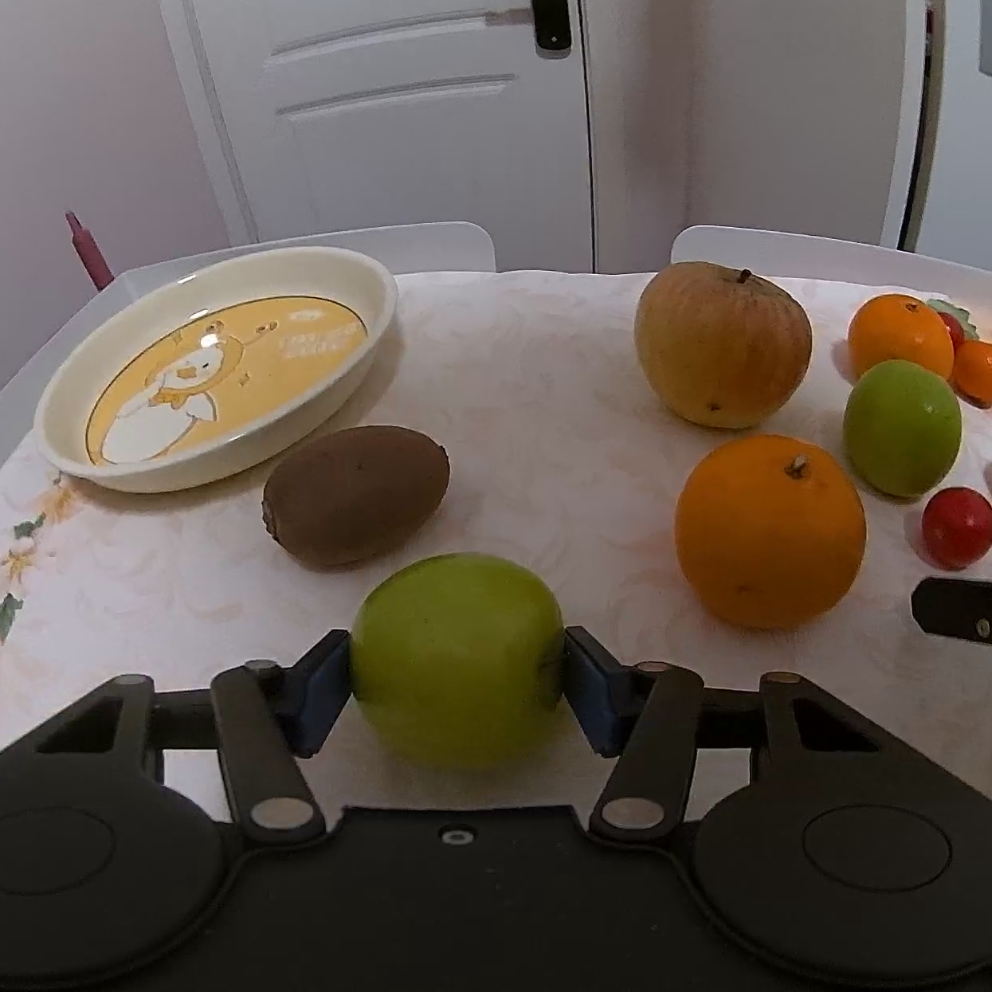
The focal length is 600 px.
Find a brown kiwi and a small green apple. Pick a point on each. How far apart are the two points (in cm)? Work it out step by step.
Brown kiwi: pixel (357, 507), depth ≈ 19.0 cm
Small green apple: pixel (459, 658), depth ≈ 12.4 cm
Difference across the image ≈ 4.6 cm
Depth difference = 19.0 − 12.4 = 6.6 cm
Distance = √(difference across the image² + depth difference²) = √(4.6² + 6.6²) = 8.0 cm
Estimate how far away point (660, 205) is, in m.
1.066
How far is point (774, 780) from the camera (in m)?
0.062
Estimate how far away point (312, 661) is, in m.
0.124
